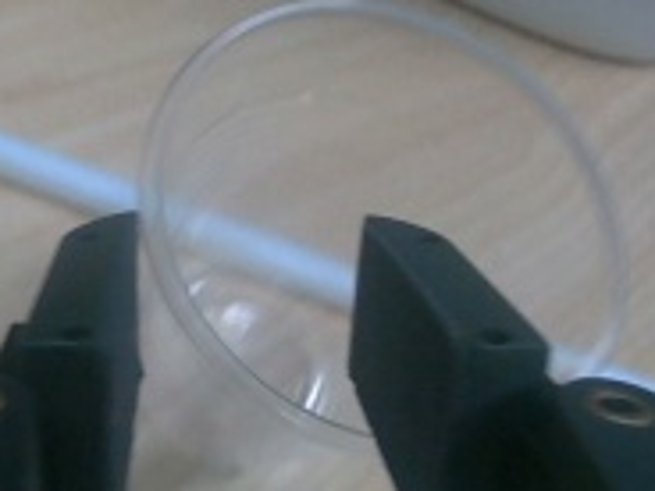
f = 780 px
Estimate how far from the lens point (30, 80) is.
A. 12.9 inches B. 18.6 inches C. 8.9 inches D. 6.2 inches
C. 8.9 inches
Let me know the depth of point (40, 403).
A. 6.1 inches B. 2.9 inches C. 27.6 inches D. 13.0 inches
B. 2.9 inches
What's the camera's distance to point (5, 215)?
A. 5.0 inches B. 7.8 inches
B. 7.8 inches
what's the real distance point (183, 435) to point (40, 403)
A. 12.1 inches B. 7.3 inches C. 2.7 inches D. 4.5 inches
D. 4.5 inches
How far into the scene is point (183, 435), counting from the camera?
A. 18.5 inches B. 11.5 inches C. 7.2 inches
C. 7.2 inches
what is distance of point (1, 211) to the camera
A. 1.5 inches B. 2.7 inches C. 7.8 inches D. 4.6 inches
C. 7.8 inches
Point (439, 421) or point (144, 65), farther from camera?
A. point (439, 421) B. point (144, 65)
B. point (144, 65)
